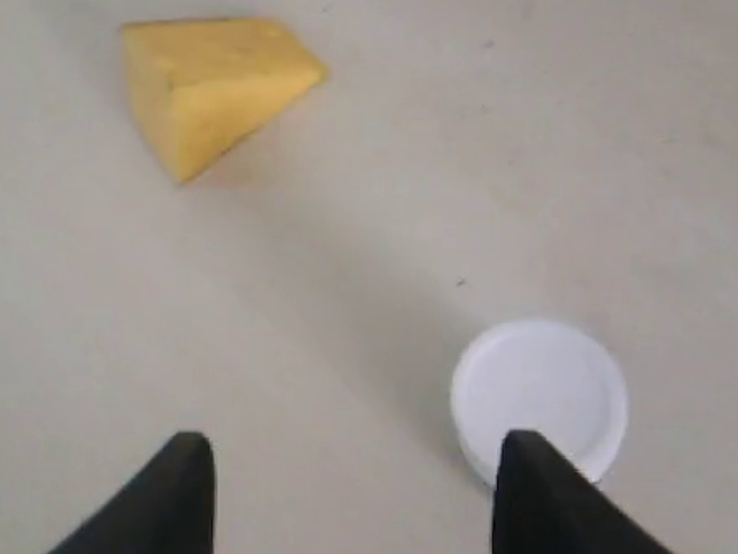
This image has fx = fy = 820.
### Camera-to-bottle located at column 541, row 391 range? Tell me briefly.
Maybe 7.1 in.

### Can you tell whether the wedge located at column 216, row 90 is broader than 6 in? Write 1 for yes and 0 for no.
0

### Let me check the distance from the wedge located at column 216, row 90 to the bottle located at column 541, row 391. Tell me briefly.
The distance is about 6.6 in.

### In this picture, how far from the camera is the wedge located at column 216, row 90? Tell me briefly.
11.4 in or so.

